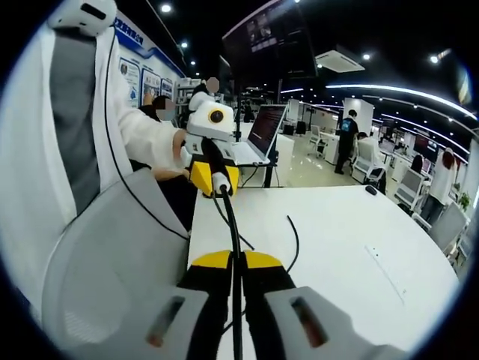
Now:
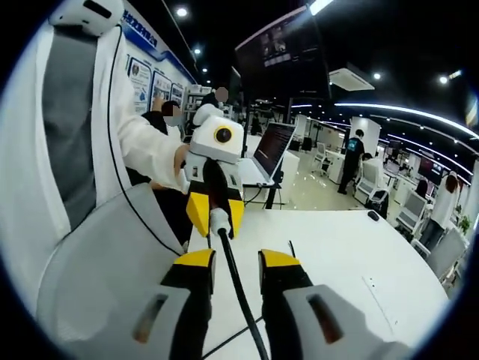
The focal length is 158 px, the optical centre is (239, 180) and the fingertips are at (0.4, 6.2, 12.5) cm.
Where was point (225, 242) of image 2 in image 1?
[226, 198]
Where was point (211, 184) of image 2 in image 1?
[209, 155]
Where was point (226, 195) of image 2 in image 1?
[223, 163]
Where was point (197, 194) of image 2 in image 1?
[200, 163]
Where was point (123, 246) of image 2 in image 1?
[127, 231]
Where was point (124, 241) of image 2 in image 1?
[128, 226]
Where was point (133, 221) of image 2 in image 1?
[135, 207]
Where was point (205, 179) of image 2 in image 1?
[204, 152]
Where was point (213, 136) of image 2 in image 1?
[208, 118]
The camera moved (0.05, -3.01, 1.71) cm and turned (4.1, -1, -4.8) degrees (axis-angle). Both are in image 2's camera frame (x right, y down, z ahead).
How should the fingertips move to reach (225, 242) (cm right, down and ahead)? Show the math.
Same point in image 1: (226, 198)
Lens distortion: too large to triangulate
Depth by eye: about 14.0 cm
Right of the camera: about -1.3 cm
Down from the camera: about 5.8 cm
From the fingertips = (right, down, depth) - fingertips = (-1.3, 5.8, 14.0) - (0.4, 6.2, 12.5) = (-1.7, -0.4, 1.5) cm
Would the fingertips close on that exact spot? maybe
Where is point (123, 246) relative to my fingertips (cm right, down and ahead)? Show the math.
Same point in image 1: (127, 231)
Lens distortion: too large to triangulate
Depth by eye: about 22.0 cm
Right of the camera: about -22.2 cm
Down from the camera: about 12.5 cm
From the fingertips = (right, down, depth) - fingertips = (-22.2, 12.5, 22.0) - (0.4, 6.2, 12.5) = (-22.6, 6.3, 9.5) cm
Would the fingertips close on that exact spot? no
